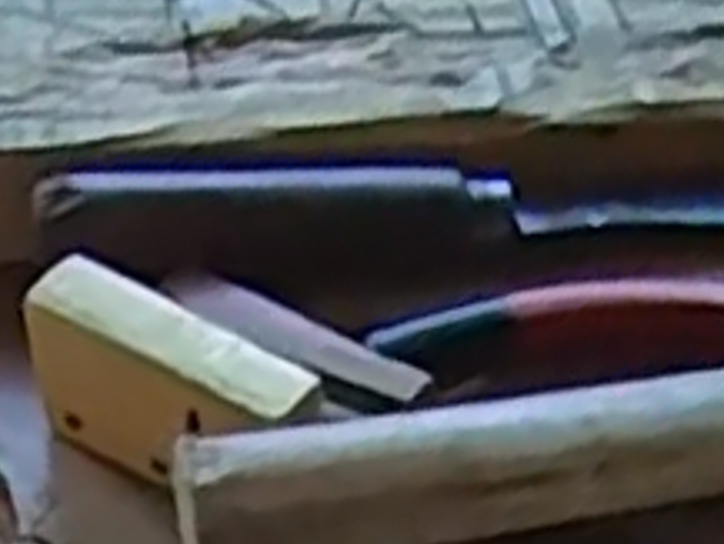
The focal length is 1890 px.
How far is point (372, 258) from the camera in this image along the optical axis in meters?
0.533

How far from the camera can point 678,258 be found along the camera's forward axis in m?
0.531

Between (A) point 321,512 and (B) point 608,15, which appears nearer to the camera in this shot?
(A) point 321,512

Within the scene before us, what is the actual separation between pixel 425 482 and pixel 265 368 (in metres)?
0.059

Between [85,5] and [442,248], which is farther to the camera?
[85,5]

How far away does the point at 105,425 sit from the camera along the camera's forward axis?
480 mm

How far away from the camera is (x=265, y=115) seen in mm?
552

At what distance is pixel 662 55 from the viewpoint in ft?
1.884

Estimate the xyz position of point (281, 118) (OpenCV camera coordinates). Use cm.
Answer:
(-2.3, -4.4, 55.0)

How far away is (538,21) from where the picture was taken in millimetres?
585

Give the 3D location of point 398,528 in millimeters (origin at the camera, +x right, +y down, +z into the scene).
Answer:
(8, 56, 411)

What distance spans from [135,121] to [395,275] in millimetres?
87

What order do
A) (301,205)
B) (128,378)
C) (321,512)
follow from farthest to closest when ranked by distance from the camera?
(301,205) → (128,378) → (321,512)

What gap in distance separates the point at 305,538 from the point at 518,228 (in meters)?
0.159

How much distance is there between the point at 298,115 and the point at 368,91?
0.076 feet

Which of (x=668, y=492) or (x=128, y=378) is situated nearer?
(x=668, y=492)

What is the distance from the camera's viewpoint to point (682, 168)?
0.561 meters

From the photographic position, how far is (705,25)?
1.927 feet

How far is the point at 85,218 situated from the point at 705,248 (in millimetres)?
173

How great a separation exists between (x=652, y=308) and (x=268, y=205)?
0.360 ft

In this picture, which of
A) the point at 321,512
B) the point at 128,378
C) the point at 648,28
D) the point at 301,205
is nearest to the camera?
the point at 321,512

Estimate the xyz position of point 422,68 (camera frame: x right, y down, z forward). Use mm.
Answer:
(18, -61, 569)

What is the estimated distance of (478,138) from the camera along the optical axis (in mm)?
544
